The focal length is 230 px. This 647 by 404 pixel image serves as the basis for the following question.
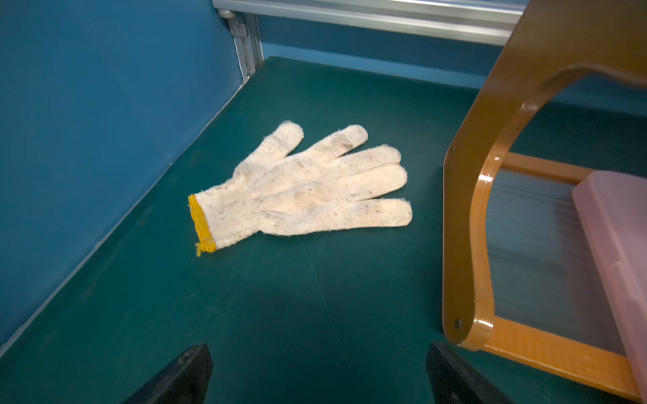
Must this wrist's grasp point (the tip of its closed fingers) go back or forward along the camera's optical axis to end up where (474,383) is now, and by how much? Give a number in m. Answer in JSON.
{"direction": "back", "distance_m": 0.028}

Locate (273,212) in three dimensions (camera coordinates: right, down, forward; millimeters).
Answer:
(-39, -5, 192)

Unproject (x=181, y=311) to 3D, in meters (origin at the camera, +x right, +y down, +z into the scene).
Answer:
(-0.097, 0.061, 0.160)

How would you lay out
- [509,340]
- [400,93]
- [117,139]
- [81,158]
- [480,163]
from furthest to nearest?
[400,93], [117,139], [81,158], [480,163], [509,340]

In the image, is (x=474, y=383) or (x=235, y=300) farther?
(x=235, y=300)

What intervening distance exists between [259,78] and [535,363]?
39.6 centimetres

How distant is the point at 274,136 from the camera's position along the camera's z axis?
0.817 ft

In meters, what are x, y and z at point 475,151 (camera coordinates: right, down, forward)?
(0.115, -0.047, 0.166)

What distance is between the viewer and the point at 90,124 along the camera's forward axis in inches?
8.34

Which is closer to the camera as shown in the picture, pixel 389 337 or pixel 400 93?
pixel 389 337

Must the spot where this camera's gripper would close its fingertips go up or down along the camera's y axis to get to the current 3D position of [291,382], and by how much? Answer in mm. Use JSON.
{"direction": "down", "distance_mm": 42}

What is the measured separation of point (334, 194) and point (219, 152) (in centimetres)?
13.8

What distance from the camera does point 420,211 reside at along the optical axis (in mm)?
205

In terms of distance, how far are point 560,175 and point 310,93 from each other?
0.28m

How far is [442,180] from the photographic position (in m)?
0.22

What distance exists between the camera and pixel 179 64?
28.8 centimetres

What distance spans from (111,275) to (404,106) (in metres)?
0.34

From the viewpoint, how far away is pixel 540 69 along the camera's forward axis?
11.7 centimetres

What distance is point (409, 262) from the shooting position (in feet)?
0.59

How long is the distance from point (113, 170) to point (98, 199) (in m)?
0.03

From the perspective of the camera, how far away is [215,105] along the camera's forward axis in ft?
1.19

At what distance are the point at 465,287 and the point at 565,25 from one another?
0.13m

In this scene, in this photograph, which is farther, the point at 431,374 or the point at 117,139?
the point at 117,139

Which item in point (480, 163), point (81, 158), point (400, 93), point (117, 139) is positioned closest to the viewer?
point (480, 163)

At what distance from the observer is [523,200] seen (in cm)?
19.8

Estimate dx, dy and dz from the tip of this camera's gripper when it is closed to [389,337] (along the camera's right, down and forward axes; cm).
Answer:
(4.7, 2.3, 5.6)

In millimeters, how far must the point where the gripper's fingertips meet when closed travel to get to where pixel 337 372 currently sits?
61
